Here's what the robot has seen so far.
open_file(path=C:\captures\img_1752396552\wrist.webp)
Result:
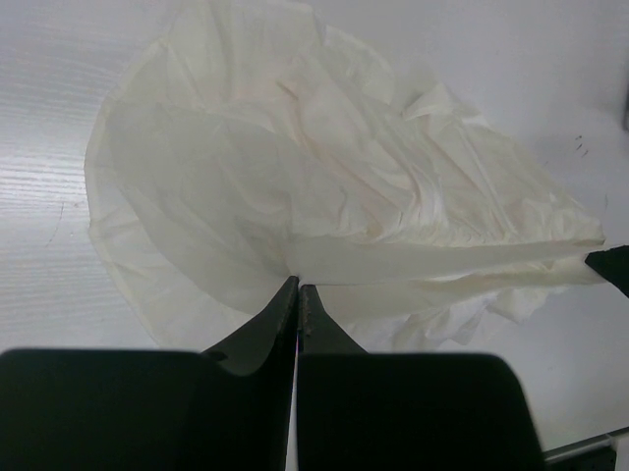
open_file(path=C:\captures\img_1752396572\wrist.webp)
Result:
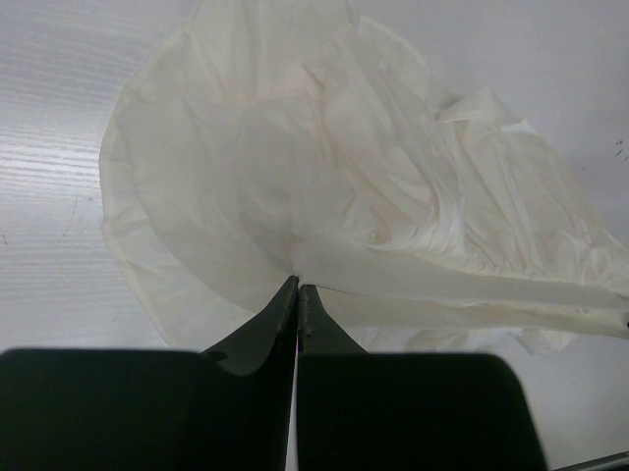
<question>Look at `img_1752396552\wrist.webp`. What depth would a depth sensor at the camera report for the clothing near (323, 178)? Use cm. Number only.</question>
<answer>31.6</answer>
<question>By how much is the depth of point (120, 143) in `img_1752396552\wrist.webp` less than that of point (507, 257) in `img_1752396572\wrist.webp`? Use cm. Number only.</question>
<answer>10.6</answer>
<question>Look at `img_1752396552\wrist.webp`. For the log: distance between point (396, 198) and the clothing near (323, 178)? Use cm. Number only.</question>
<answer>6.9</answer>
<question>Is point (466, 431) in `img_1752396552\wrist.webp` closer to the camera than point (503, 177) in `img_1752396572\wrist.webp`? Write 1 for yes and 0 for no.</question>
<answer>1</answer>
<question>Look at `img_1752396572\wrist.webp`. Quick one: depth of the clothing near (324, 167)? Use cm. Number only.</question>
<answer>31.1</answer>
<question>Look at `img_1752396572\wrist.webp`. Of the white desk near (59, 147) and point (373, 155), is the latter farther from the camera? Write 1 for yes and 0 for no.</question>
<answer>1</answer>
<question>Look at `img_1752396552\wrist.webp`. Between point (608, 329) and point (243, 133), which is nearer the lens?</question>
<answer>point (243, 133)</answer>
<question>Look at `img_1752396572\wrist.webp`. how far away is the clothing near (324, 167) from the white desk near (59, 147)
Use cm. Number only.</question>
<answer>18.9</answer>
